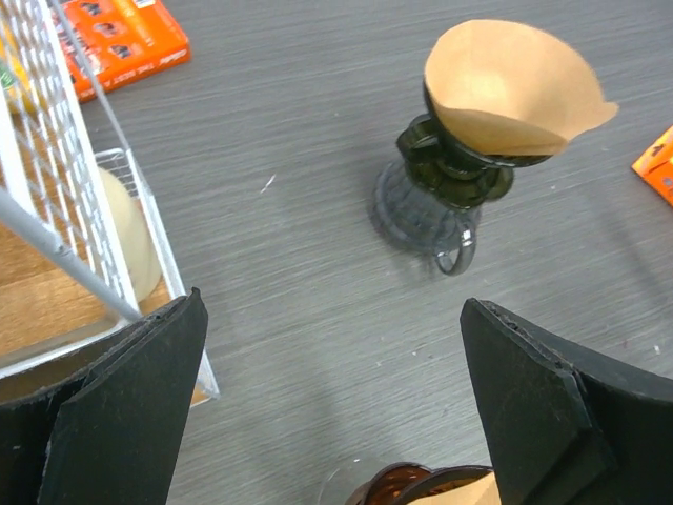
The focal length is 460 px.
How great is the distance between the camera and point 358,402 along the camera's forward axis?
1.277 feet

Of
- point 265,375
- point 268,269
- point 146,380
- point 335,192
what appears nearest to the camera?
point 146,380

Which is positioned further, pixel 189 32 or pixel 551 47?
pixel 189 32

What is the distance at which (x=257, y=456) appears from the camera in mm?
365

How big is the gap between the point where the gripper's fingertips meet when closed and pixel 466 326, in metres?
0.043

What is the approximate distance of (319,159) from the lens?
470mm

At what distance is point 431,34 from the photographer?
55.5 cm

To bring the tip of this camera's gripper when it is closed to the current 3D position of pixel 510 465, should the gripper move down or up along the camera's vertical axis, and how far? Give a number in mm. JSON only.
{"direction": "down", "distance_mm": 34}

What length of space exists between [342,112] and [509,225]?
216mm

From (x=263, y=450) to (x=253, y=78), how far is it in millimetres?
374

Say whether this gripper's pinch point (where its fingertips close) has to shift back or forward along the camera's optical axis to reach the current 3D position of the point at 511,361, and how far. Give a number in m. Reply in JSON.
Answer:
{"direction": "back", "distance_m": 0.040}

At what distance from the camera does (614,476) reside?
0.070 meters

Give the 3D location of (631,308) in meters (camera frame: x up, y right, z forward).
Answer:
(-0.058, 0.302, 0.456)

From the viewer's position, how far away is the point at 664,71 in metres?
0.588

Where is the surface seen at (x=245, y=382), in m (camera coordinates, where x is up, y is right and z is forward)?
(-0.109, -0.076, 0.383)

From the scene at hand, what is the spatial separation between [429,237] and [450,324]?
0.281ft

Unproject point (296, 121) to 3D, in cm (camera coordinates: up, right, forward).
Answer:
(13.9, -4.3, 48.3)

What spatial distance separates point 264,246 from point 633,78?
52.4cm

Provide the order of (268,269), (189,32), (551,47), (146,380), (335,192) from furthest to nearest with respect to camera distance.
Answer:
(189,32) > (335,192) > (268,269) > (551,47) > (146,380)

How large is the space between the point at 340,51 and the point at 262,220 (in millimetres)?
233

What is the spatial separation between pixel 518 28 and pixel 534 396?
288 millimetres

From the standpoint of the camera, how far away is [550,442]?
3.54 inches

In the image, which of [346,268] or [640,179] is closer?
[346,268]

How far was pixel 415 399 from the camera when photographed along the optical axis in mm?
396

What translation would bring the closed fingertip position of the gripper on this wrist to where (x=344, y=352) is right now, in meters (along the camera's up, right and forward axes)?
(-0.070, 0.007, 0.254)

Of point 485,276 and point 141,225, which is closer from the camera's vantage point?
point 141,225

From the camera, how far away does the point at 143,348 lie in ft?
0.340
